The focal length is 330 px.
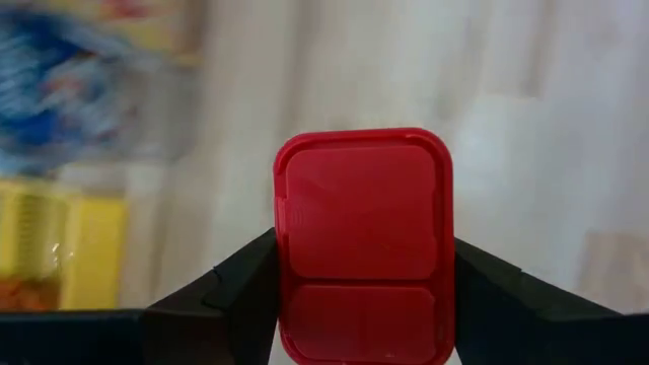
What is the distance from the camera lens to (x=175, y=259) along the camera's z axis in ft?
0.908

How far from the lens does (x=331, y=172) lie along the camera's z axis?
8.5 cm

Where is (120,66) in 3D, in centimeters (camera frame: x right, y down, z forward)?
(-15.5, -8.9, 24.2)

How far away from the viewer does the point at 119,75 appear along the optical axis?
0.257 m

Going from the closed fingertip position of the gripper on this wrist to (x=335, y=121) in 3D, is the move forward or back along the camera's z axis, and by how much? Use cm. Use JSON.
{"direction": "forward", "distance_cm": 13.5}

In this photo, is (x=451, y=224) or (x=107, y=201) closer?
(x=451, y=224)

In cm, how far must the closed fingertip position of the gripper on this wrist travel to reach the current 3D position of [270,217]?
15.7

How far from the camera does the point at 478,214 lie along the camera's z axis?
0.739 ft

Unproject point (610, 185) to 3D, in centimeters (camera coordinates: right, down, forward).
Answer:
(18.1, 0.0, 20.8)

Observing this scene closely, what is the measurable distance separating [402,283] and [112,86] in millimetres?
269

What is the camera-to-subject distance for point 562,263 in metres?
0.215

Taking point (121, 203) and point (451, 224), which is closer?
point (451, 224)

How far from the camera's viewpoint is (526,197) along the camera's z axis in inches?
8.60

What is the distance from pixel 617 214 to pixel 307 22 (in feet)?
0.814

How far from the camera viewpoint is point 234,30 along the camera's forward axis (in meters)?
0.260

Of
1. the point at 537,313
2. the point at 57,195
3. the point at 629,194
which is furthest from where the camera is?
the point at 57,195

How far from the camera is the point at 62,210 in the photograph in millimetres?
295

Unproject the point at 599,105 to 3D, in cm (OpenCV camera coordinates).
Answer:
(17.5, -5.1, 20.8)

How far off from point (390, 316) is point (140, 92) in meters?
0.281

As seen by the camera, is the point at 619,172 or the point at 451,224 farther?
the point at 619,172

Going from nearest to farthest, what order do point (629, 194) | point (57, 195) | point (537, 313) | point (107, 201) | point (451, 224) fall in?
point (537, 313), point (451, 224), point (629, 194), point (107, 201), point (57, 195)

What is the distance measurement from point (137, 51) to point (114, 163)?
118mm

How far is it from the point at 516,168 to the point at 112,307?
0.343 m

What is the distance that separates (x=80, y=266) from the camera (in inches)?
9.77

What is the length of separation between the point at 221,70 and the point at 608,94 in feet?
0.895

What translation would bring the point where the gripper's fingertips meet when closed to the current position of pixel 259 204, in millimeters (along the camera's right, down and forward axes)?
(-64, -4, 150)

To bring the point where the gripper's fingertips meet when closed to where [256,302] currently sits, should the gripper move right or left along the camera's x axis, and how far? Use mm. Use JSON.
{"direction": "left", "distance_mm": 26}
